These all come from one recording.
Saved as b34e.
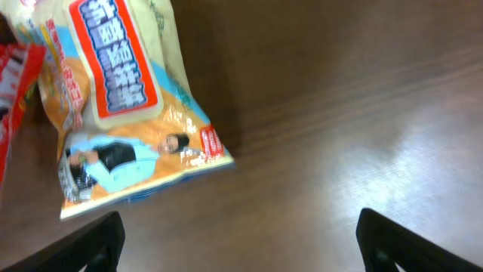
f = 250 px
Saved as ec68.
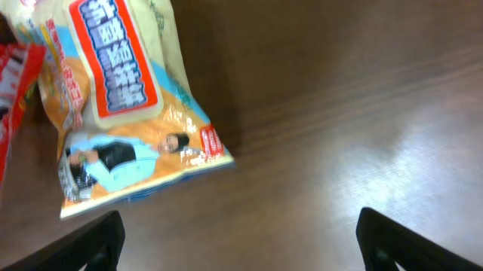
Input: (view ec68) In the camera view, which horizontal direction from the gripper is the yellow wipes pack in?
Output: left
